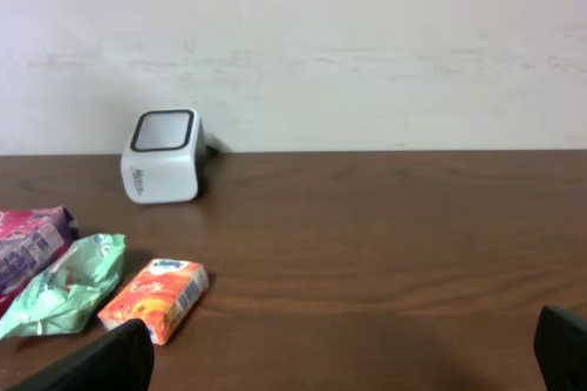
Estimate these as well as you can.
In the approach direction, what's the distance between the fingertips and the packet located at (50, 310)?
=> 15.0cm
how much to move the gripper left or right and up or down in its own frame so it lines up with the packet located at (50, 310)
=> left 21.2cm, then down 11.4cm
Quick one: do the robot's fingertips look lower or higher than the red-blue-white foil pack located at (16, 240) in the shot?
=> lower
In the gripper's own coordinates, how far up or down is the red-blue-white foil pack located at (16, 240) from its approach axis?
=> down 8.6cm
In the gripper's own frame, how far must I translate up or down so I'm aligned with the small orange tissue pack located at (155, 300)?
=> down 11.6cm
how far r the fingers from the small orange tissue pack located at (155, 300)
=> 24.7cm
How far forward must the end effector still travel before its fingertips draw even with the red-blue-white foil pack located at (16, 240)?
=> 20.6cm
